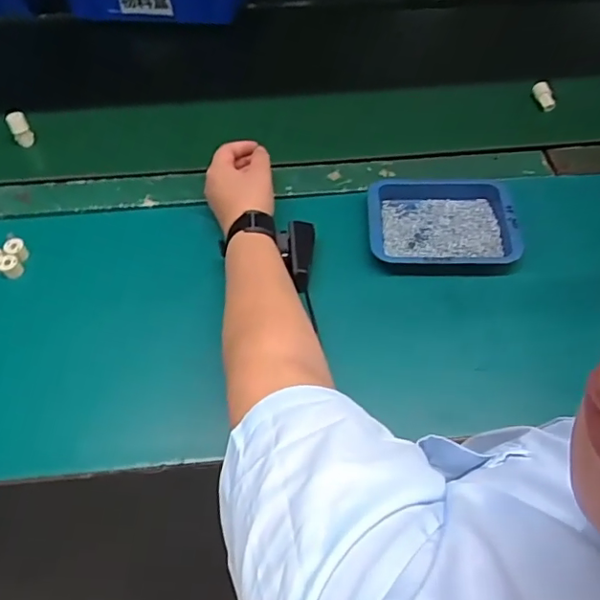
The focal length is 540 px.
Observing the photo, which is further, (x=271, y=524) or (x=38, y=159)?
(x=38, y=159)

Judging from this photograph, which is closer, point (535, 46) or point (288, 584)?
point (288, 584)

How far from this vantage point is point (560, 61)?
0.993 meters

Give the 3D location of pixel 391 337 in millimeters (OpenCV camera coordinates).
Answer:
(92, 37, 539)

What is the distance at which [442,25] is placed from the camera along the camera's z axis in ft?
2.996

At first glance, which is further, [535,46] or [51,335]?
[535,46]

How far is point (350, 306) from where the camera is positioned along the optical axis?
55.6cm

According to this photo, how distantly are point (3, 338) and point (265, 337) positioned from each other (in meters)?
0.507

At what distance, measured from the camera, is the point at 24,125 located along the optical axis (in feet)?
2.250

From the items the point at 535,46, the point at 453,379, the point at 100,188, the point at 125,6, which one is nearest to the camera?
the point at 453,379

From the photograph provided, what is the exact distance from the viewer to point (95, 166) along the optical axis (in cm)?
77.8

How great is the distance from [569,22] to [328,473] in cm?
99.9

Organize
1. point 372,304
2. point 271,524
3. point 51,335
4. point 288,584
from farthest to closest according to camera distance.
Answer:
point 51,335 > point 372,304 > point 271,524 > point 288,584

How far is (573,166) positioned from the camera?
65.5 cm

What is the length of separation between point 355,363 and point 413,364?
0.185 feet

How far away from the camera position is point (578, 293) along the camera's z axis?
553 mm

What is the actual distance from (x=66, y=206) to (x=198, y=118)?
237 mm

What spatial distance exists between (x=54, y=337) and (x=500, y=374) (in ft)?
1.901

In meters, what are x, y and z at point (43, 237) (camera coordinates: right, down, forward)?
(-0.310, -0.075, 0.656)

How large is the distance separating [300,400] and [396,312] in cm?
25.5

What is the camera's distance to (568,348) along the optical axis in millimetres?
518

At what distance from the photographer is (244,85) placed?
95.2cm

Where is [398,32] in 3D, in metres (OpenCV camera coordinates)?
(0.167, -0.453, 0.915)
